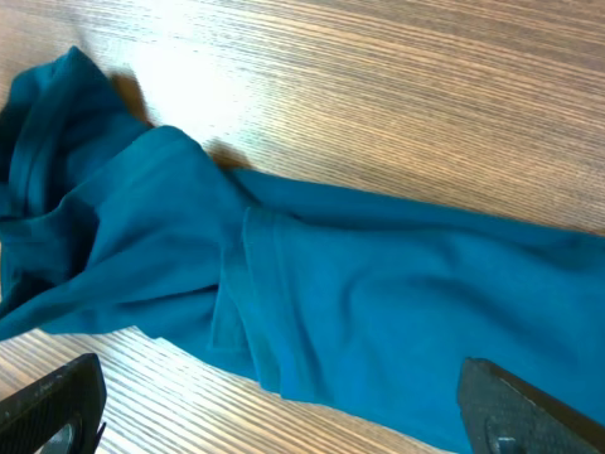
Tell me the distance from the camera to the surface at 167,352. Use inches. 12.9 in.
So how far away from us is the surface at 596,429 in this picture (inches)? 2.5 in.
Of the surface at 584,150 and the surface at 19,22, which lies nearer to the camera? The surface at 584,150.
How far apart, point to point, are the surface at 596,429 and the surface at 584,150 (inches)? 8.8 in.
